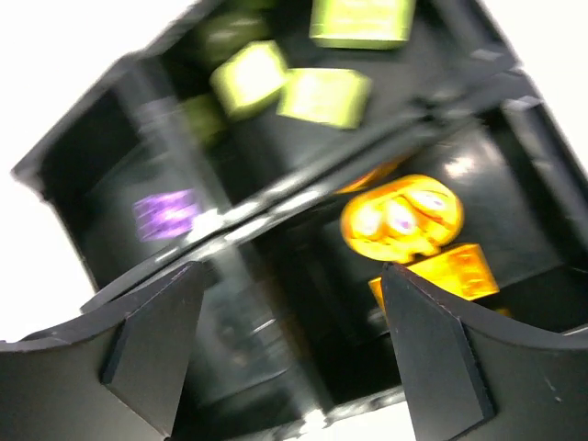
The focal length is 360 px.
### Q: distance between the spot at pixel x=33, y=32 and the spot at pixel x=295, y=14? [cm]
27.8 cm

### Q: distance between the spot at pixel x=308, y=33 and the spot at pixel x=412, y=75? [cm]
7.7 cm

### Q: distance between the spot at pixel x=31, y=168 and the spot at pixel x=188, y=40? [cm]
14.8 cm

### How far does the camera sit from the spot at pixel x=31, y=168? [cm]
25.4 cm

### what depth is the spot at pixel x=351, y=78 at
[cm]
21.6 cm

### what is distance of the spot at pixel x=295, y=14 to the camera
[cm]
23.8 cm

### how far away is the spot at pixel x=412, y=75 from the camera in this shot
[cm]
23.2 cm

